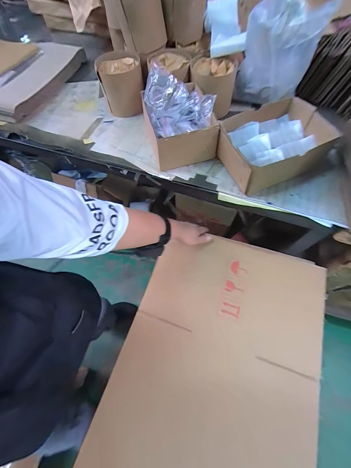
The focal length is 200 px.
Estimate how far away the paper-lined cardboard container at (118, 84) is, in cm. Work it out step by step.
Edges: (118, 51), (118, 117)
True size ≈ 19.8 cm
Apparent size = 117 - 51 = 66 px
Depth = focal length · true size / apparent size = 200 · 19.8 / 66 = 60.0 cm
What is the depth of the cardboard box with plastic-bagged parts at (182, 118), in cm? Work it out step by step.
Edges: (161, 66), (161, 171)
True size ≈ 26.1 cm
Apparent size = 171 - 66 = 105 px
Depth = focal length · true size / apparent size = 200 · 26.1 / 105 = 49.7 cm
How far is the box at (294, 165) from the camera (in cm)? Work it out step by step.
Edges: (223, 164), (327, 120)
True size ≈ 25.8 cm
Apparent size = √((327 - 223)² + (164 - 120)²) = 113 px
Depth = focal length · true size / apparent size = 200 · 25.8 / 113 = 45.7 cm
